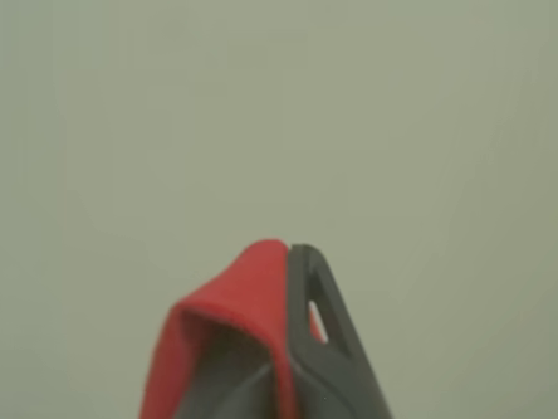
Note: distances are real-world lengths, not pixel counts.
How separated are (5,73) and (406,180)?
250 millimetres

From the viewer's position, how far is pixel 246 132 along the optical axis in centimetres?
36.1

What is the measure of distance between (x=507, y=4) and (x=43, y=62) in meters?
0.282

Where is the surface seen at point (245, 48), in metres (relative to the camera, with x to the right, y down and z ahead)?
(-0.017, -0.087, 0.340)

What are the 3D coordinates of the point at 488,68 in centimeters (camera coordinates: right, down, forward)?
(13.9, -9.3, 40.7)

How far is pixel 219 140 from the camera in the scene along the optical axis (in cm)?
35.8

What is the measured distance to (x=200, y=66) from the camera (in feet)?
1.117

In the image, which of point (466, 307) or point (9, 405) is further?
point (466, 307)

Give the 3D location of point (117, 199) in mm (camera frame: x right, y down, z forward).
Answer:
(-90, -6, 355)

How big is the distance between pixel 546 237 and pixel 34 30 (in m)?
0.380

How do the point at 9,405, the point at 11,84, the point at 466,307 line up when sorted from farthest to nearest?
the point at 466,307 → the point at 9,405 → the point at 11,84

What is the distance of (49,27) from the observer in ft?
1.048

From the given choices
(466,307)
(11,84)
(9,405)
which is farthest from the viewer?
(466,307)

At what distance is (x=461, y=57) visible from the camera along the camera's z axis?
393mm

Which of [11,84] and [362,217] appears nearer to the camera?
[11,84]

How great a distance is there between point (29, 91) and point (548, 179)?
357mm

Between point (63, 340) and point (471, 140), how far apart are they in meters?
0.297

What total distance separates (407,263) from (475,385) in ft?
0.492

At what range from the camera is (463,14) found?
378 millimetres

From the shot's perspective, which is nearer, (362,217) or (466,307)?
(362,217)

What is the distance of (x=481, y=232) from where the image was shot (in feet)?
1.487

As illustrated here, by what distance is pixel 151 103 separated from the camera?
0.342 metres

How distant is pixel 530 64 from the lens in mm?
421
